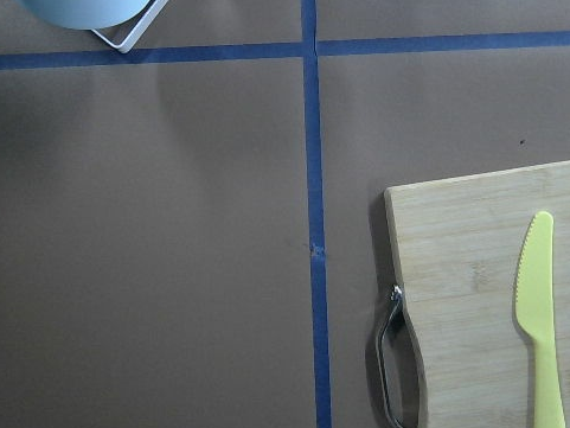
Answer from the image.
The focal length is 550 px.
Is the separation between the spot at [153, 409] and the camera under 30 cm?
No.
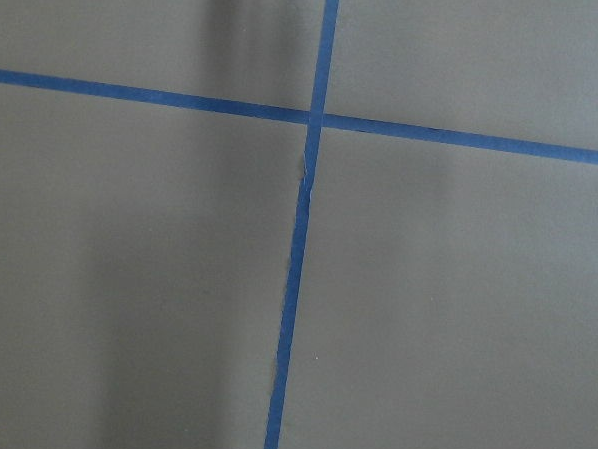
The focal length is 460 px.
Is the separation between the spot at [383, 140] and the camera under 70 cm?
Yes.
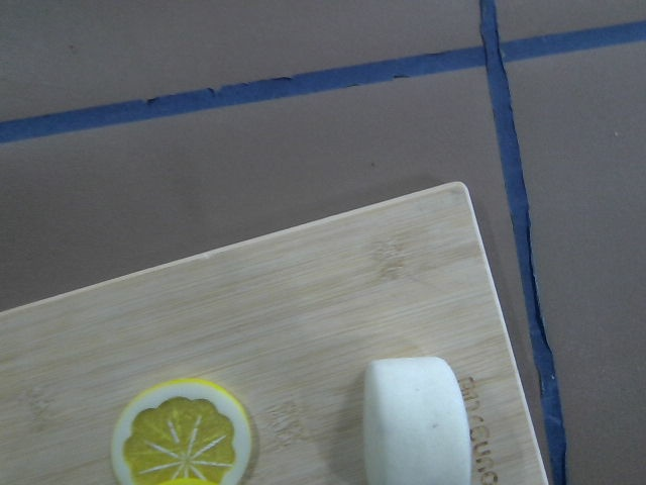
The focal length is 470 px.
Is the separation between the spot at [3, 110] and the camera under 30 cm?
Yes.
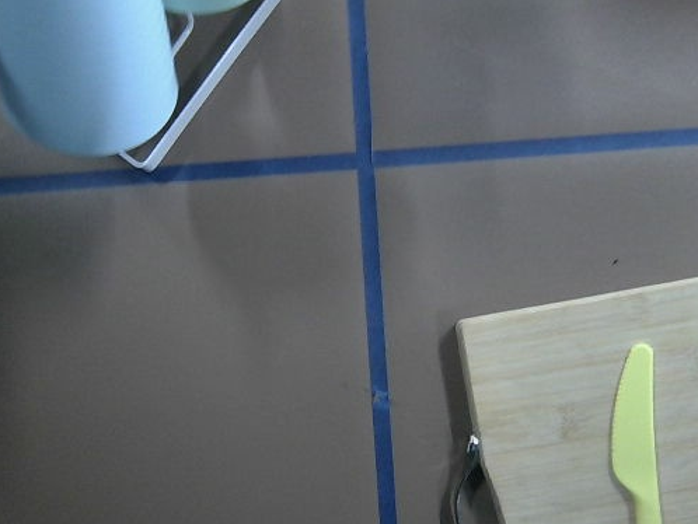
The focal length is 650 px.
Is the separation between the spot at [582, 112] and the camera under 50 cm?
Yes.
